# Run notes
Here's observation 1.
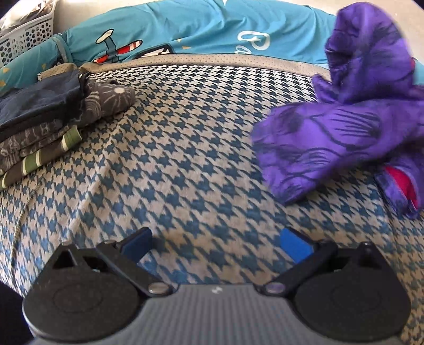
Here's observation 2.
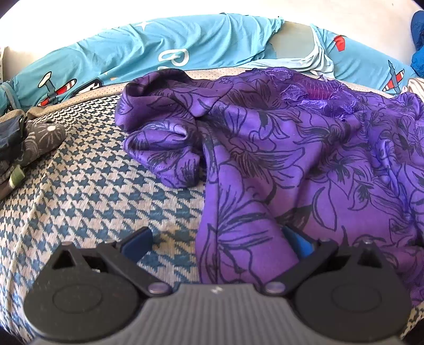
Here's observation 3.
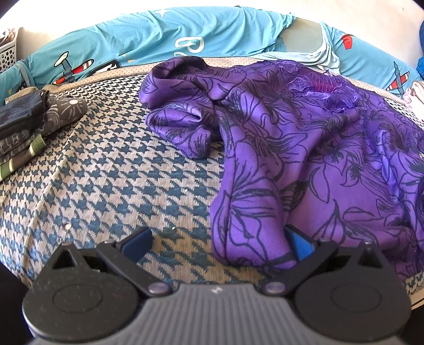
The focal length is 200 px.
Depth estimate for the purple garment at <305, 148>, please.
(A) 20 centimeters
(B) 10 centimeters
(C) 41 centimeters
A

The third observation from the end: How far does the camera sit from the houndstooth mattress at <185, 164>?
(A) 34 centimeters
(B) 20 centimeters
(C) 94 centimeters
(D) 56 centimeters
B

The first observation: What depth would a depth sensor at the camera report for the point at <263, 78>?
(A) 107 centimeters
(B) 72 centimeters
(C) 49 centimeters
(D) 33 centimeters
D

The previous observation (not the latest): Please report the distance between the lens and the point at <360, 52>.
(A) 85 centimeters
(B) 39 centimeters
B

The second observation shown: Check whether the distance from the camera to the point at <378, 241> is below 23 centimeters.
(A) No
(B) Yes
B

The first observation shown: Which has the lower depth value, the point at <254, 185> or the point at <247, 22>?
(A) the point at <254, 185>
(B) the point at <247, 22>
A

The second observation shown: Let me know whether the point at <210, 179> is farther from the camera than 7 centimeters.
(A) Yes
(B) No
A

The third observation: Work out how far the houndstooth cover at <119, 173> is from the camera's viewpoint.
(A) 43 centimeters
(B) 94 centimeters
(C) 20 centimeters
C

